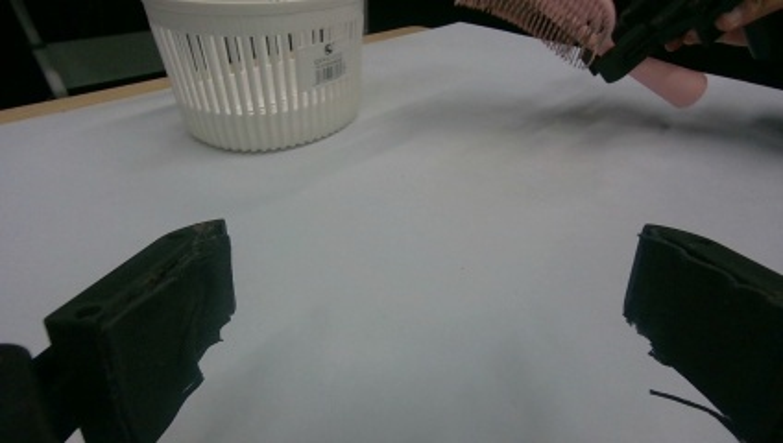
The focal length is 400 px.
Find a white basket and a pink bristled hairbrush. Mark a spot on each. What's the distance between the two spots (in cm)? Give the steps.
White basket: at (263, 56), depth ≈ 25.6 cm
Pink bristled hairbrush: at (571, 23), depth ≈ 29.4 cm
Difference in the image plane ≈ 21.9 cm
Depth difference = 29.4 - 25.6 = 3.8 cm
Straight-line distance = sqrt(difference in the image plane^2 + depth difference^2) = sqrt(21.9^2 + 3.8^2) = 22.2 cm
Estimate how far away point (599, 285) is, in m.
0.204
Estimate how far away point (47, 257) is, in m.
0.205
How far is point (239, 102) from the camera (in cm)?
27.4
